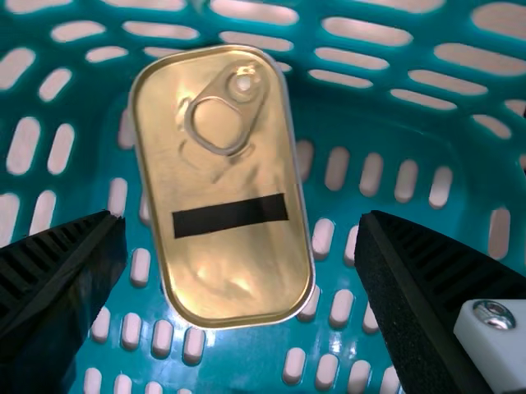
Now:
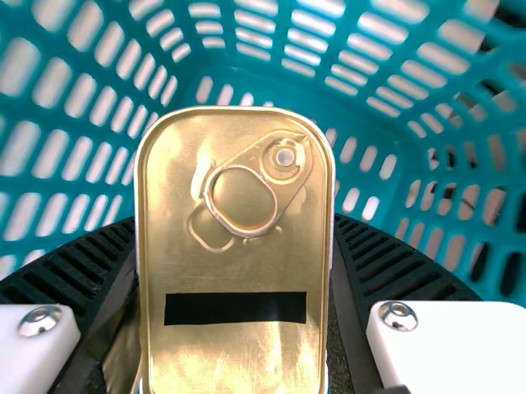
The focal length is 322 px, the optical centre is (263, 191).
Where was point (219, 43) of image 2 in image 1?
[116, 53]
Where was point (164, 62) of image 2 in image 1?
[24, 110]
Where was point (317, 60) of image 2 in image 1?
[286, 45]
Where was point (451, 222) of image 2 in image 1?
out of view
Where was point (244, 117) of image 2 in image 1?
moved
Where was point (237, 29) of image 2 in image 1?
[127, 23]
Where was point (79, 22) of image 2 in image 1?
out of view
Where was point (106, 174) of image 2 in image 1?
out of view
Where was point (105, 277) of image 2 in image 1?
on the gripper
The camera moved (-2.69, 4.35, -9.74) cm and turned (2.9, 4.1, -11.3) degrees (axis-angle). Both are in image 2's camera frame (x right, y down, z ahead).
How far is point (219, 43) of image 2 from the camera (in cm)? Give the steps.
Match in image 1: (116, 53)
Lens distortion: small
With the camera's turn undone = (116, 53) rotated by (-2.9, -4.1, 11.3) degrees = (120, 39)
Shift in x = 120 - 219 = -99 px
Pixels from centre = 120 - 263 = -143 px
Depth = (focal length * move right - pixels from centre * move ahead) / shift = (322 * (-2.69) - (-143) * (-9.74)) / (-99) = (-866.18 - 1392.82) / (-99) = -2259 / (-99) = 22.8 cm
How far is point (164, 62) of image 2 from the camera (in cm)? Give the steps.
Match in image 1: (24, 110)
Lens distortion: small
With the camera's turn undone = (24, 110) rotated by (-2.9, -4.1, 11.3) degrees = (11, 74)
Shift in x = 11 - 164 = -153 px
Pixels from centre = 11 - 263 = -252 px
Depth = (focal length * move right - pixels from centre * move ahead) / shift = (322 * (-2.69) - (-252) * (-9.74)) / (-153) = (-866.18 - 2454.48) / (-153) = -3320.66 / (-153) = 21.7 cm
